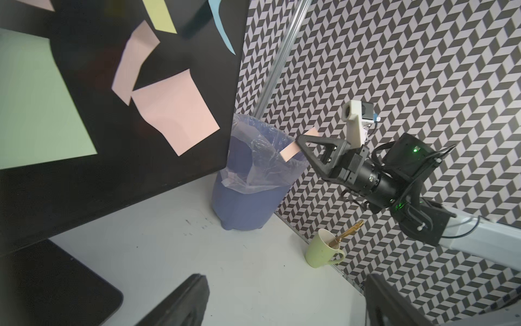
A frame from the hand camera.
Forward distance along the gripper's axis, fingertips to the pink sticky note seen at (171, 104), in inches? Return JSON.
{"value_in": 6.5}

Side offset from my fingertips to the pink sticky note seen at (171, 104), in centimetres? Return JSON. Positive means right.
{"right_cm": -12.2}

